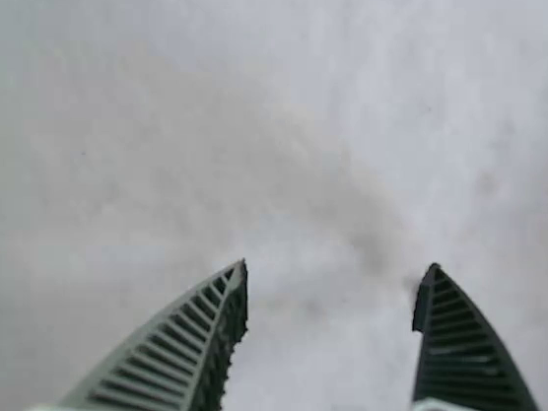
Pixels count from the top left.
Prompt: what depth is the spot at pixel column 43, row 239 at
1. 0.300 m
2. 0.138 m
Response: 2

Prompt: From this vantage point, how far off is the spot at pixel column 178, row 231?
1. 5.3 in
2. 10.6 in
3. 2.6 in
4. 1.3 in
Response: 1

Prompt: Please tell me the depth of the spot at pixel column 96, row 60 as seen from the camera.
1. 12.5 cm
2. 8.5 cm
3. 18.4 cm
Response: 1

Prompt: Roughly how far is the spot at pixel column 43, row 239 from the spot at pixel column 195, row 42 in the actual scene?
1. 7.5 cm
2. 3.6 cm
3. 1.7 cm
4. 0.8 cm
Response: 1

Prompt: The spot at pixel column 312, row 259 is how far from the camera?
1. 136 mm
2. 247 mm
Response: 1

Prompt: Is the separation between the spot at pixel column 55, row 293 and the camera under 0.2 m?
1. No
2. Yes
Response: 2

